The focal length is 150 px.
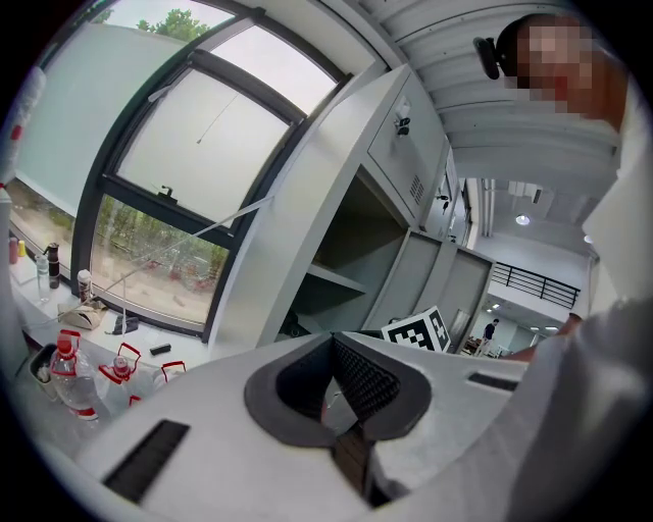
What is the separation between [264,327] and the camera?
0.232 m

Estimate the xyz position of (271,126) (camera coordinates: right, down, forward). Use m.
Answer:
(-0.330, -0.767, 0.706)

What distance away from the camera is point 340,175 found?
0.778 ft

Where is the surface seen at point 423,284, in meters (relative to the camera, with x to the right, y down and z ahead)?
(0.244, 0.069, 0.355)

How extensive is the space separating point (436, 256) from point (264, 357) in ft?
1.407

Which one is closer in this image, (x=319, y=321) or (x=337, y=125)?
(x=337, y=125)

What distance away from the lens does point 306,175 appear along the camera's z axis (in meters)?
0.358

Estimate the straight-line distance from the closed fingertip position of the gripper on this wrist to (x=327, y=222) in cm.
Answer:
17.8

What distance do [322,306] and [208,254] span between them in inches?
27.28

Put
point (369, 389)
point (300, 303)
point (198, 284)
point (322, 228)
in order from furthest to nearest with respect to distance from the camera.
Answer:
point (198, 284) → point (300, 303) → point (322, 228) → point (369, 389)

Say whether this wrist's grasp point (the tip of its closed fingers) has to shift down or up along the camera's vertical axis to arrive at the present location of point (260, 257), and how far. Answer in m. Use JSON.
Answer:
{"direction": "up", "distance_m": 0.055}

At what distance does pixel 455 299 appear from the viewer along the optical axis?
0.315m

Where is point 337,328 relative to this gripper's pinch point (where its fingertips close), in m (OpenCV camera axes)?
(0.021, 0.181, 0.372)

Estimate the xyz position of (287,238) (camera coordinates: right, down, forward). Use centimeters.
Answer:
(-7.9, -3.9, 28.8)

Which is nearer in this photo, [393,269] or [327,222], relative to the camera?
[327,222]

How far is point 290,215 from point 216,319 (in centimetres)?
82.3

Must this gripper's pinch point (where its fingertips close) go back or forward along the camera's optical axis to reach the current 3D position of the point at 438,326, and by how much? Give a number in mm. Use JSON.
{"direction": "forward", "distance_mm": 65}

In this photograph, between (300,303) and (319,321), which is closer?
(319,321)

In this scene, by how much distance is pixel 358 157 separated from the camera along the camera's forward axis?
0.807 feet

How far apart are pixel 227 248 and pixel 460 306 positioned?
0.974 metres

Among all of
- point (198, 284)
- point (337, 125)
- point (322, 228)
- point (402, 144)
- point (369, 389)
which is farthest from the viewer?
point (198, 284)

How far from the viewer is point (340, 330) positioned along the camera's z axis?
47.1cm

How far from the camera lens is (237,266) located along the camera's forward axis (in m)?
0.734

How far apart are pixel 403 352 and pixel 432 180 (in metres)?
0.552

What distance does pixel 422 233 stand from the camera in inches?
14.87

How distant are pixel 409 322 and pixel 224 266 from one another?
86.6 cm

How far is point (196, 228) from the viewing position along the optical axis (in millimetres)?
622
